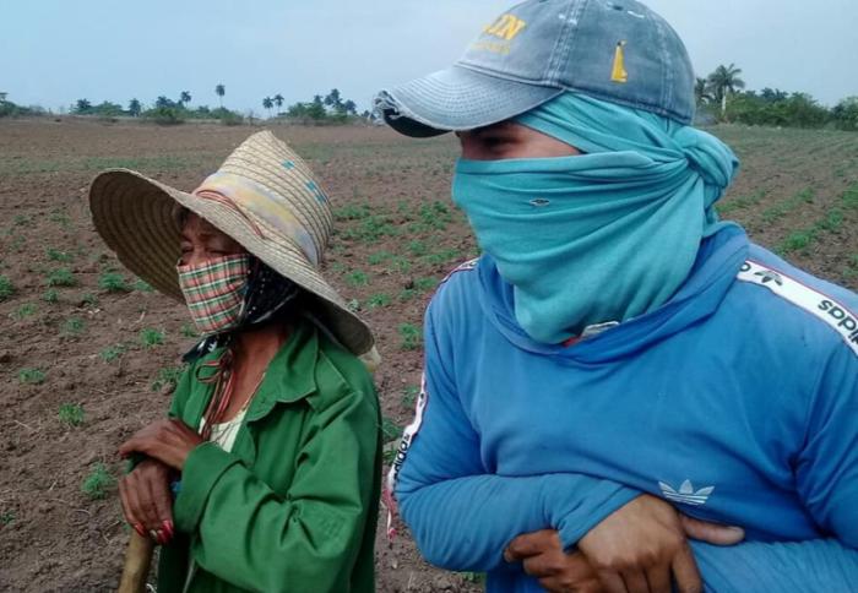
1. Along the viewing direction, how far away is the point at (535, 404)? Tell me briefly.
About 45.0 in.
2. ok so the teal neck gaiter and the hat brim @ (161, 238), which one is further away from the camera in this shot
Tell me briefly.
Looks like the hat brim.
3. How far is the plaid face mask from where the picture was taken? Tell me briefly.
Looks like 55.7 in.
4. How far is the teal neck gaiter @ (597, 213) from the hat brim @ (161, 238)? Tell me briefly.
approx 29.8 in
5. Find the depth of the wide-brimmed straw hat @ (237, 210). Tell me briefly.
Roughly 57.4 in.
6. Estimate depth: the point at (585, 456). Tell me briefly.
The point at (585, 456) sits about 44.0 in away.
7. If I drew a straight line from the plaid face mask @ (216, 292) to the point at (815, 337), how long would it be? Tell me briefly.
Best guess: 27.5 in.
